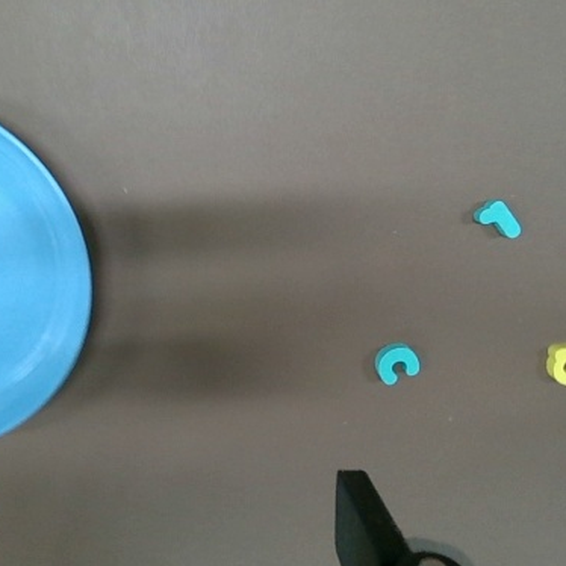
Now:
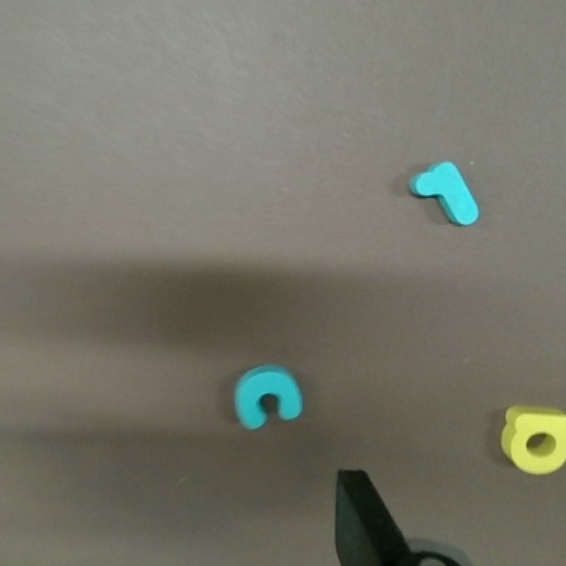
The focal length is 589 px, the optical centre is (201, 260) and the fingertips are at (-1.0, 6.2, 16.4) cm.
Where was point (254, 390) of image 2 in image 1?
[389, 361]
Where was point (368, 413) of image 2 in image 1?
[461, 363]
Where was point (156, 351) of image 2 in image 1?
[322, 344]
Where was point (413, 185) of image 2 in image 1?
[477, 217]
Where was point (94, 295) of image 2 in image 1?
[277, 311]
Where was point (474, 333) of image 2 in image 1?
[523, 303]
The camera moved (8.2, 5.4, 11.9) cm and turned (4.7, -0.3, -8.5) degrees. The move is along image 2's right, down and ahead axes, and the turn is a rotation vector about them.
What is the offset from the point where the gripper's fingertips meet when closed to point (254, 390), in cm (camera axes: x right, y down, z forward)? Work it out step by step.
Same point in image 1: (389, 361)
Lens distortion: small
Corrected for the turn = (389, 361) rotated by (-4.7, 0.3, 8.5) degrees = (375, 439)
Disparity in x = 375 − 254 = 121 px
Pixels from centre = 375 − 201 = 174 px
Depth = (focal length × move right − pixels from centre × move ahead) ÷ disparity = (589 × 8.2 − 174 × 11.9) ÷ 121 = (4829.8 − 2070.6) ÷ 121 = 2759.2 ÷ 121 = 22.8 cm
Right of the camera = (x − centre x) × depth ÷ focal length = (254 − 201) × 22.8 ÷ 589 = 2.1 cm
Down from the camera = (y − centre y) × depth ÷ focal length = (390 − 260) × 22.8 ÷ 589 = 5.0 cm
From the fingertips = (right, down, depth) − fingertips = (2.1, 5.0, 22.8) − (-1.0, 6.2, 16.4) = (3.1, -1.2, 6.4) cm
If I closed now, would that point be between the fingertips? no
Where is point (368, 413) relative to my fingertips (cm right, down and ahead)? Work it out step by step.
Same point in image 1: (461, 363)
Lens distortion: small
Corrected for the turn = (461, 363) rotated by (-4.7, 0.3, 8.5) degrees = (448, 453)
Disparity in x = 448 − 368 = 80 px
Pixels from centre = 448 − 201 = 247 px
Depth = (focal length × move right − pixels from centre × move ahead) ÷ disparity = (589 × 8.2 − 247 × 11.9) ÷ 80 = (4829.8 − 2939.3) ÷ 80 = 1890.5 ÷ 80 = 23.6 cm
Right of the camera = (x − centre x) × depth ÷ focal length = (368 − 201) × 23.6 ÷ 589 = 6.7 cm
Down from the camera = (y − centre y) × depth ÷ focal length = (413 − 260) × 23.6 ÷ 589 = 6.1 cm
From the fingertips = (right, down, depth) − fingertips = (6.7, 6.1, 23.6) − (-1.0, 6.2, 16.4) = (7.7, -0.1, 7.2) cm
If I closed now, would that point be between the fingertips? no
